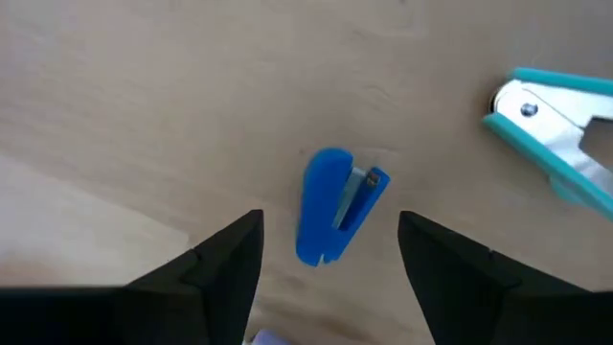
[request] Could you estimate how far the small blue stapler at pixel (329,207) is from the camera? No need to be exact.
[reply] 10 cm
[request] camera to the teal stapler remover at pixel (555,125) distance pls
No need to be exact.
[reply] 10 cm
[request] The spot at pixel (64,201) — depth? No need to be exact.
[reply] 12 cm
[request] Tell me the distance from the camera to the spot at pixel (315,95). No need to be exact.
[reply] 11 cm
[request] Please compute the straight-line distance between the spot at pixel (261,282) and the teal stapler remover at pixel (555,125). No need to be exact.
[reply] 11 cm
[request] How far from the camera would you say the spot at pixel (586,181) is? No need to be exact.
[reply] 9 cm
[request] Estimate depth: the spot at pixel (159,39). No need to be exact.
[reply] 11 cm
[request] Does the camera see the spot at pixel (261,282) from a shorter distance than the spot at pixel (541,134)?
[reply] no
